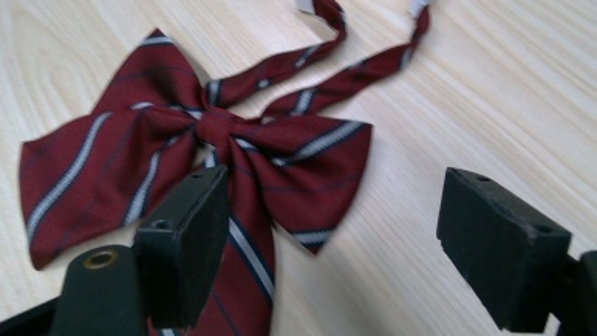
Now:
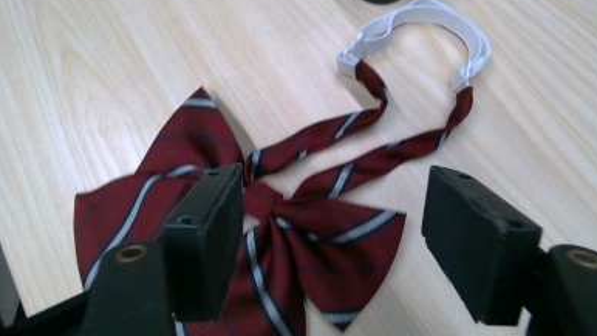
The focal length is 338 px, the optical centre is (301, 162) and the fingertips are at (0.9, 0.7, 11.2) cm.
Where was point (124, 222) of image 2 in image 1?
[74, 160]
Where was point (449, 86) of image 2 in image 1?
[408, 15]
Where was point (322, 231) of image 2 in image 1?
[285, 147]
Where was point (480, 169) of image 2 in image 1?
[447, 87]
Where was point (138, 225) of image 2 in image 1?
[90, 161]
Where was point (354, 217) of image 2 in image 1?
[318, 129]
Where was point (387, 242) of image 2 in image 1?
[355, 153]
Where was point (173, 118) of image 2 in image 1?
[129, 59]
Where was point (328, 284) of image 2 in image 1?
[295, 202]
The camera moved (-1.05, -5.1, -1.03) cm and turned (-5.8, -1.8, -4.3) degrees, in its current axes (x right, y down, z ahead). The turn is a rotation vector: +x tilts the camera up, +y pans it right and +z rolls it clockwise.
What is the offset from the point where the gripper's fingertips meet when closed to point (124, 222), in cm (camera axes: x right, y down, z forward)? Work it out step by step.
In image 1: (74, 160)
Lens distortion: small
Corrected for the turn = (74, 160) rotated by (5.8, 1.8, 4.3) degrees = (89, 110)
Parallax in y = 110 − 222 = -112 px
Pixels from centre = 110 − 162 = -52 px
Depth = (focal length × move down − pixels from centre × move ahead) ÷ parallax = (338 × (-5.1) − (-52) × (-1.03)) ÷ (-112) = (-1723.8 − 53.56) ÷ (-112) = -1777.36 ÷ (-112) = 15.9 cm
Right of the camera = (x − centre x) × depth ÷ focal length = (124 − 301) × 15.9 ÷ 338 = -8.3 cm
Down from the camera = (y − centre y) × depth ÷ focal length = (222 − 162) × 15.9 ÷ 338 = 2.8 cm
From the fingertips = (right, down, depth) − fingertips = (-8.3, 2.8, 15.9) − (0.9, 0.7, 11.2) = (-9.2, 2.1, 4.7) cm
Between the fingers? no
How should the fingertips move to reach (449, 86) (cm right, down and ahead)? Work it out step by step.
In image 1: (408, 15)
Lens distortion: small
Corrected for the turn = (408, 15) rotated by (5.8, 1.8, 4.3) degrees = (438, -20)
Parallax in y = -20 − 86 = -106 px
Pixels from centre = -20 − 162 = -182 px
Depth = (focal length × move down − pixels from centre × move ahead) ÷ parallax = (338 × (-5.1) − (-182) × (-1.03)) ÷ (-106) = (-1723.8 − 187.46) ÷ (-106) = -1911.26 ÷ (-106) = 18.0 cm
Right of the camera = (x − centre x) × depth ÷ focal length = (449 − 301) × 18.0 ÷ 338 = 7.9 cm
Down from the camera = (y − centre y) × depth ÷ focal length = (86 − 162) × 18.0 ÷ 338 = -4.0 cm
From the fingertips = (right, down, depth) − fingertips = (7.9, -4.0, 18.0) − (0.9, 0.7, 11.2) = (7.0, -4.7, 6.8) cm
Between the fingers? no
